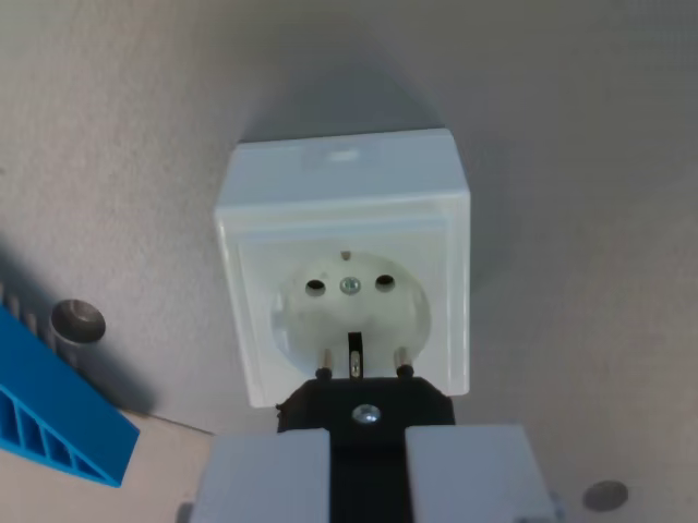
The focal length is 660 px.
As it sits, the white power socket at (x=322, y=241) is 0.050 meters tall.
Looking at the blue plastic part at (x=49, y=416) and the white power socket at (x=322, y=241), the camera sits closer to the white power socket.
